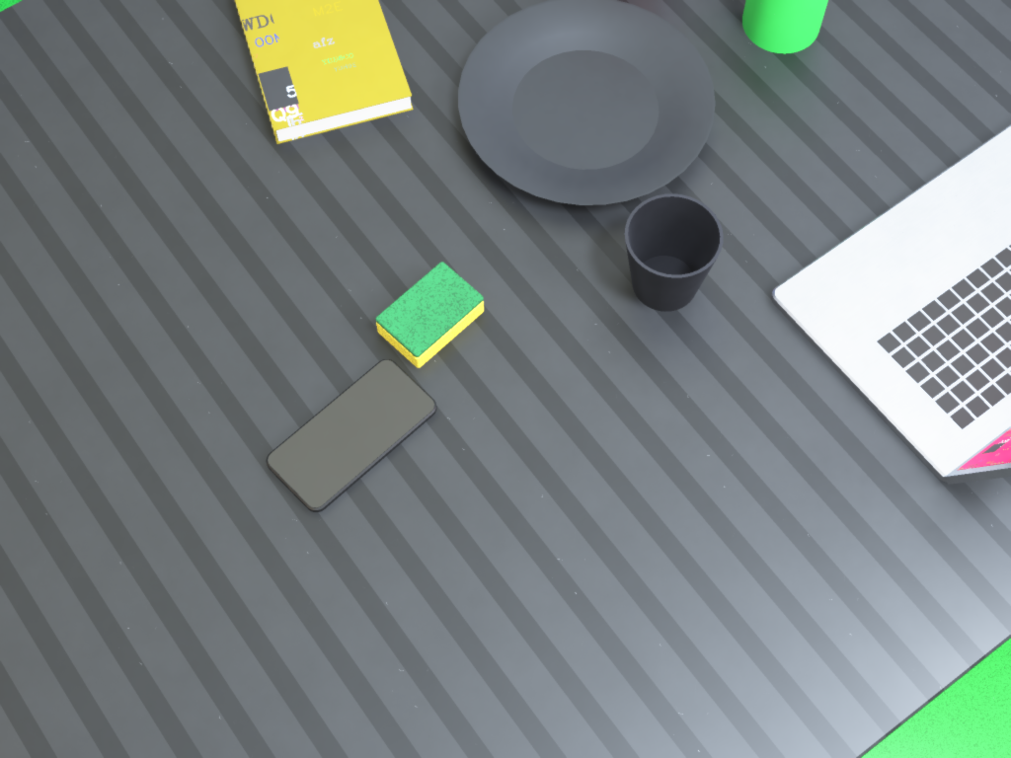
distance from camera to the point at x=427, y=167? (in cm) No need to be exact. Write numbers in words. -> one hundred forty-four centimetres
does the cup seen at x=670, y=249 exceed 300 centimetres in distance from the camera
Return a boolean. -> false
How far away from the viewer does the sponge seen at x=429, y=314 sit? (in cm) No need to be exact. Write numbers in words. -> one hundred thirty-four centimetres
